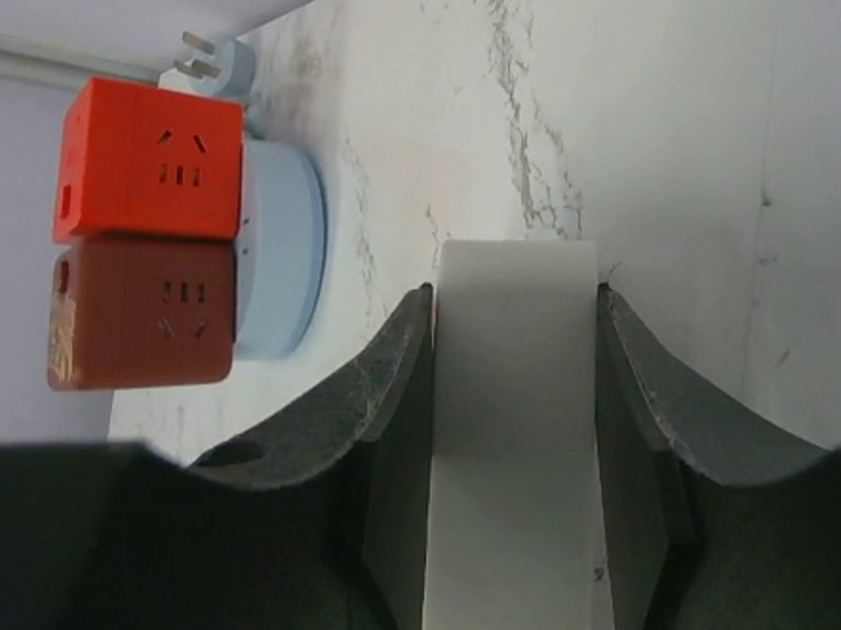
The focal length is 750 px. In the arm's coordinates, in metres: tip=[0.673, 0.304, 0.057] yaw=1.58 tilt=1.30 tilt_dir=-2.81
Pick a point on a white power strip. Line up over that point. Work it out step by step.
White power strip: at (514, 492)
Spot straight below the gripper: (520, 311)
Offset right in the image ≈ 0.005 m
Offset up in the image ≈ -0.033 m
Image right, in the arm's axes = (cos(yaw), sin(yaw)) = (cos(1.58), sin(1.58)) = (-0.009, 1.000)
Image up, in the arm's axes = (-sin(yaw), cos(yaw)) = (-1.000, -0.009)
Move = offset right × image right + offset up × image up = 0.005 × (-0.009, 1.000) + (-0.033) × (-1.000, -0.009) = (0.033, 0.005) m
Target = tip + move = (0.673, 0.304) + (0.033, 0.005) = (0.706, 0.309) m
Length of the move = √(0.033² + 0.005²) = 0.033 m
Lined up before the move (within 0.02 m)? 0.033 ≥ 0.02, so no
